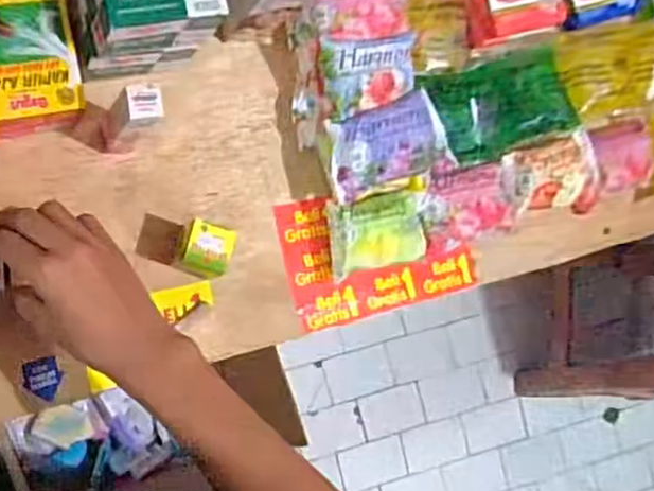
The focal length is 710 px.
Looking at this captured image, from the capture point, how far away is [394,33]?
2.140 feet

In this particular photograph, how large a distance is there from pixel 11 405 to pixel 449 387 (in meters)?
1.219

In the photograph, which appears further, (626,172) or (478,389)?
(478,389)

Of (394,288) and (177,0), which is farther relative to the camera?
(394,288)

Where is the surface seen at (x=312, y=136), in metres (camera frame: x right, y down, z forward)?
(-0.019, -0.092, 0.640)

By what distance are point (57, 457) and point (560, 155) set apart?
917 millimetres

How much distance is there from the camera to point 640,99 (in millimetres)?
793

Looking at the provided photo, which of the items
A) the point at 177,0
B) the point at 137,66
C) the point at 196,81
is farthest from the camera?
the point at 196,81

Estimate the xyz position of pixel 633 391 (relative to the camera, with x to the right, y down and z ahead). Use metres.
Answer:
(0.619, 0.323, 1.735)

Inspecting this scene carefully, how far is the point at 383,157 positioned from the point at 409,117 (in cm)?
4.3

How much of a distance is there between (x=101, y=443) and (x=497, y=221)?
0.825 metres

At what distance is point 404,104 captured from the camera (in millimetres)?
645

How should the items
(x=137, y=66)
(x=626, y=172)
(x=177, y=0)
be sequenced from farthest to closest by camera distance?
1. (x=626, y=172)
2. (x=137, y=66)
3. (x=177, y=0)

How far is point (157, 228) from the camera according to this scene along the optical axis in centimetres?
58.1

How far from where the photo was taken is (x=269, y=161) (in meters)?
0.643

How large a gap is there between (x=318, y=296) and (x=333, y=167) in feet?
0.365

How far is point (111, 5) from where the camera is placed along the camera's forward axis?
0.491 m

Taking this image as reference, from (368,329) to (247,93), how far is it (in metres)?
0.952

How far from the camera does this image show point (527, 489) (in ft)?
5.488

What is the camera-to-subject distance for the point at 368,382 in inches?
60.51

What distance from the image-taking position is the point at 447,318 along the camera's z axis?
1.613 m

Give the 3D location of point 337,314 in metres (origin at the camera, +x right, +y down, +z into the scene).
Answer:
(0.004, 0.062, 0.649)

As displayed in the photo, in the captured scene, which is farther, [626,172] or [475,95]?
[626,172]
